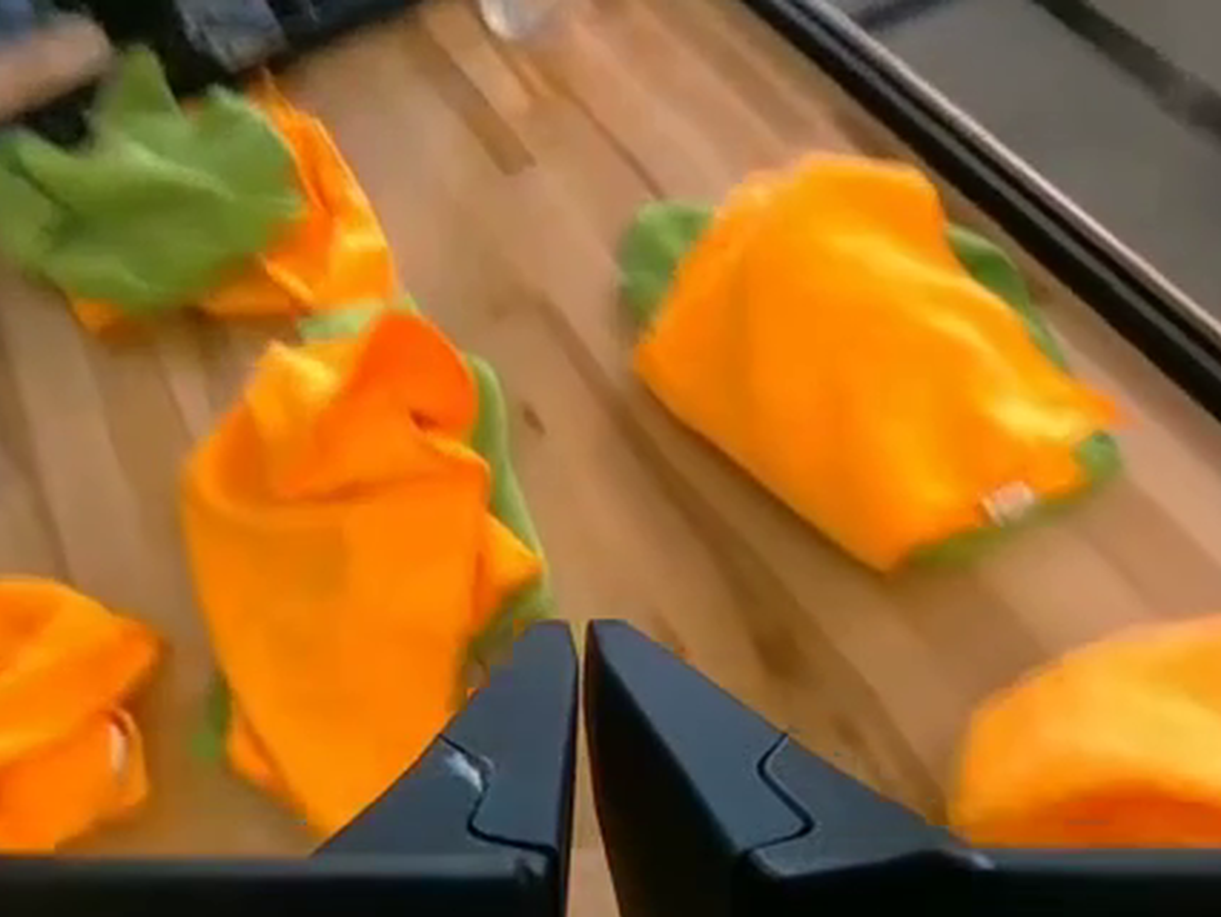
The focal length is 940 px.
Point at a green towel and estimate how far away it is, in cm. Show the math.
Location: (133, 216)
Edge pixels: (25, 265), (259, 111)
Apparent size = √((259 - 25)² + (265 - 111)²) = 280 px
Real size ≈ 18.6 cm
Depth = focal length · real size / apparent size = 940 · 18.6 / 280 = 62.4 cm
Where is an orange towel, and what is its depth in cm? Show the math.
Location: (356, 560)
Edge pixels: (207, 618), (506, 529)
Apparent size = √((506 - 207)² + (618 - 529)²) = 312 px
Real size ≈ 14.6 cm
Depth = focal length · real size / apparent size = 940 · 14.6 / 312 = 44.0 cm
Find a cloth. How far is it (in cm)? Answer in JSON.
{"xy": [835, 353], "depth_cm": 41.6}
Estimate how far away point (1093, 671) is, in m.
0.35
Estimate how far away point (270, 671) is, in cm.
42.3
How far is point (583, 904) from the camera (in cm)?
38.5
